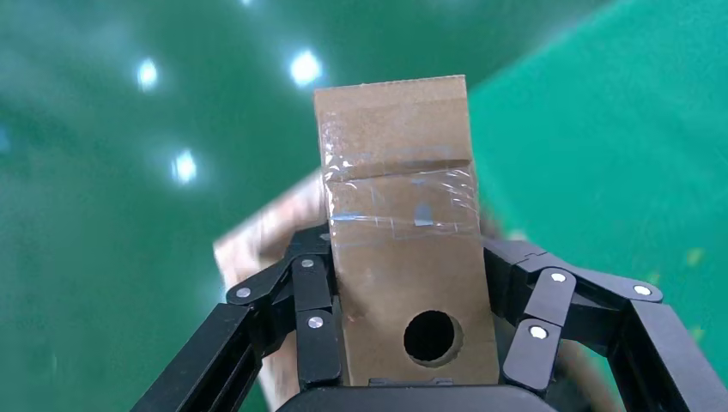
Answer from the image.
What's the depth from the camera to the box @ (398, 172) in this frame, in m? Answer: 0.125 metres.
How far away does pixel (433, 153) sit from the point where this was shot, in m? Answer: 0.125 metres.
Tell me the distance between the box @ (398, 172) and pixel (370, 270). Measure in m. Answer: 0.035 metres.
